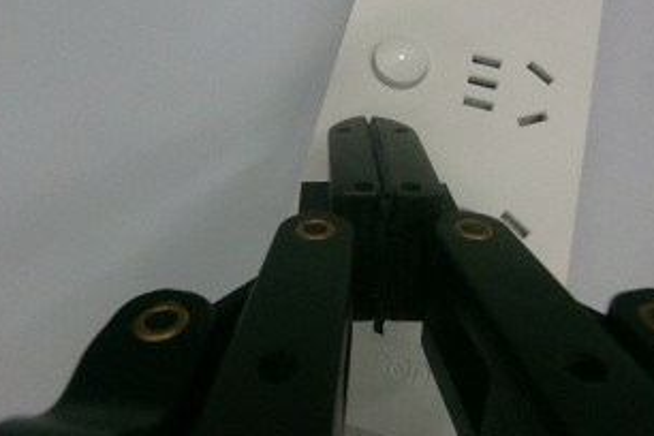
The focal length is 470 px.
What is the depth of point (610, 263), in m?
0.139
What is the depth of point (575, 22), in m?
0.128
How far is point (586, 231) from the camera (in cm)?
14.2
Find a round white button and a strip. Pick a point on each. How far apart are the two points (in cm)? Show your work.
Round white button: pixel (400, 63), depth: about 12.0 cm
Strip: pixel (526, 41), depth: about 12.6 cm
Difference across the image: about 3.6 cm
Depth difference = 12.6 - 12.0 = 0.6 cm
Straight-line distance = sqrt(difference across the image^2 + depth difference^2) = sqrt(3.6^2 + 0.6^2) = 3.6 cm
